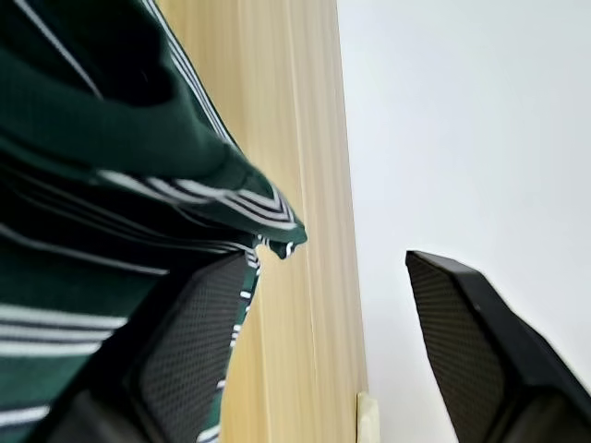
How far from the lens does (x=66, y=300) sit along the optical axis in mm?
74

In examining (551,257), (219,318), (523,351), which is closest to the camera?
(523,351)

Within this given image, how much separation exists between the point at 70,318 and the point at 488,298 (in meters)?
0.104

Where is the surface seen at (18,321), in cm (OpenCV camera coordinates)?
(-6.8, 2.1, 6.7)

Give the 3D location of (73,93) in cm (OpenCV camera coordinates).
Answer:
(-5.5, -3.5, 6.7)

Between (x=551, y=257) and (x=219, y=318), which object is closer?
(x=219, y=318)

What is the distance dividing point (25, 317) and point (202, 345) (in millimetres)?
44

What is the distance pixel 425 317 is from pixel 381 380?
0.636 meters

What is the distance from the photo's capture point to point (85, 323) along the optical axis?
0.077 meters

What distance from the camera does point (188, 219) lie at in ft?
0.301

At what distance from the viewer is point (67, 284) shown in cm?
7.4

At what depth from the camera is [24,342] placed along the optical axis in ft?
0.222

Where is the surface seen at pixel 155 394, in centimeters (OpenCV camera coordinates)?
(-2.7, 3.0, 5.3)

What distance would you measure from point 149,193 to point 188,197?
0.035ft

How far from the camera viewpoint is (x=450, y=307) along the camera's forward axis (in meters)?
0.068

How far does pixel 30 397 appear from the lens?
0.242 ft

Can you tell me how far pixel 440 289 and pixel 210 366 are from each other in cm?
6.3

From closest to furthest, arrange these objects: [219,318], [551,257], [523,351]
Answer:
[523,351] < [219,318] < [551,257]

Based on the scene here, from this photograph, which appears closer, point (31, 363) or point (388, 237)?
point (31, 363)

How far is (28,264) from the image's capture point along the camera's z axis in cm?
6.8

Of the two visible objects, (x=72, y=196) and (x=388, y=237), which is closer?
(x=72, y=196)

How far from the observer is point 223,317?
8.0 cm
